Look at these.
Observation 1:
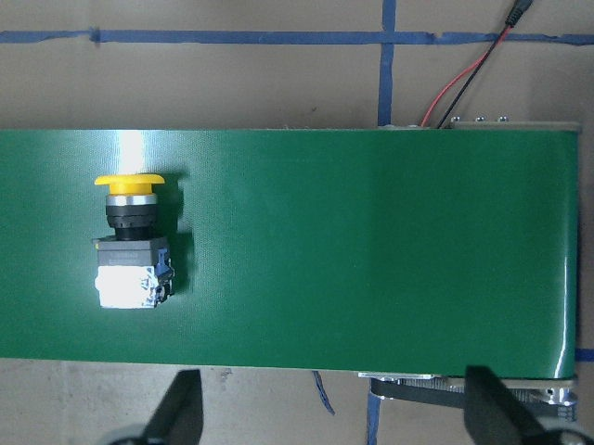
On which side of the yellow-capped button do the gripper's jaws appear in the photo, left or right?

right

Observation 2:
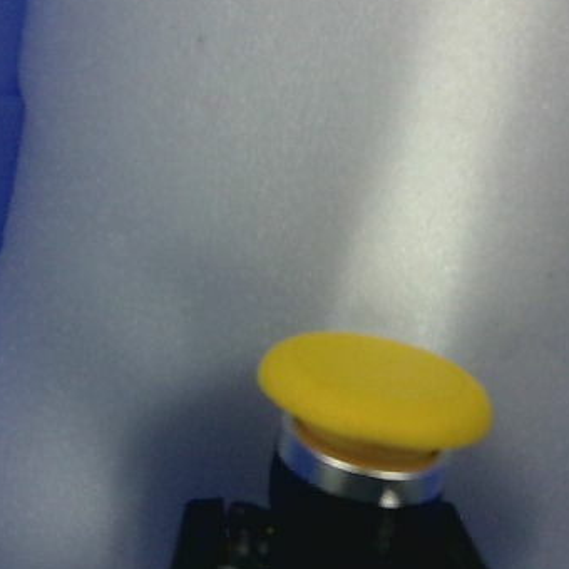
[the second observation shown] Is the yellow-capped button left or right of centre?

right

